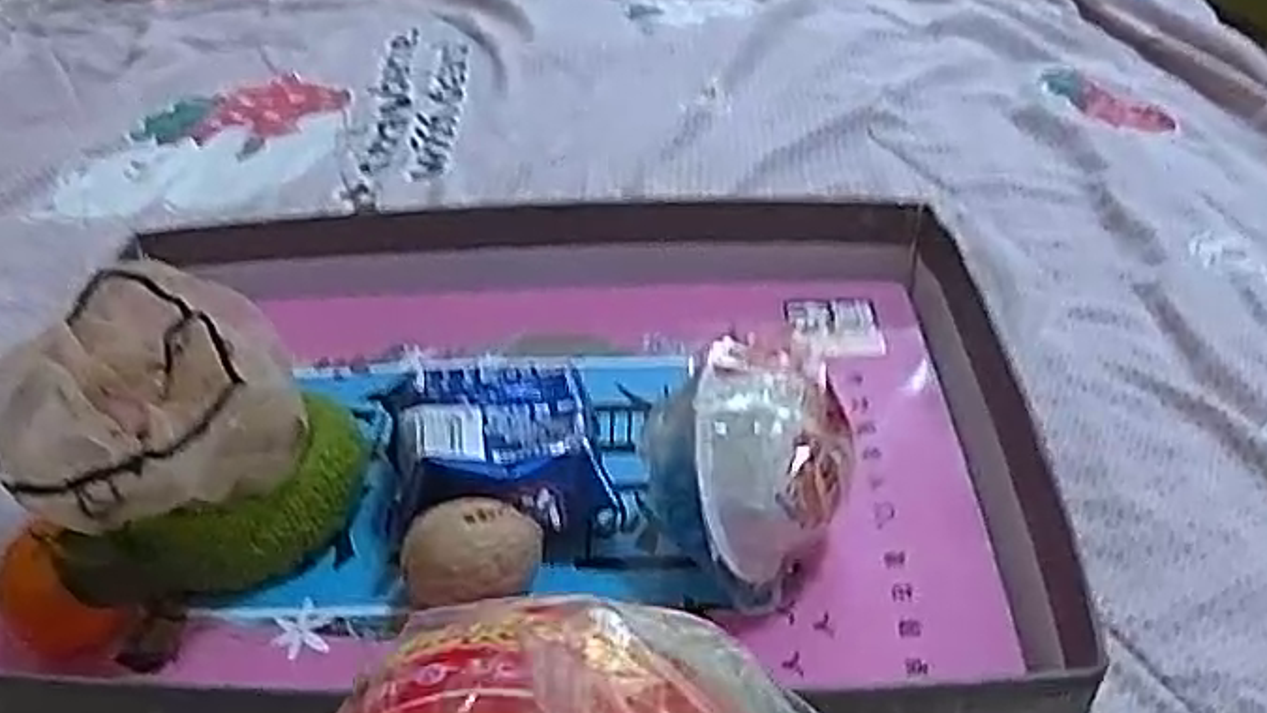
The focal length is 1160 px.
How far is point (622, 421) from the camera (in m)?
0.347
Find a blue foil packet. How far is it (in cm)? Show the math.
Pixel: (485, 428)
Opposite edges: (391, 441), (599, 458)
Apparent span = sqrt((599 - 391)^2 + (458 - 441)^2) = 209 px
True span ≈ 5.5 cm
Distance = focal length * true span / apparent span = 1160 * 5.5 / 209 = 30.5 cm
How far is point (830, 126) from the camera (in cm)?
50.7
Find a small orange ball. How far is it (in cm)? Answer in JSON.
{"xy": [47, 616], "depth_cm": 27.5}
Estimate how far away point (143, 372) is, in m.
0.306
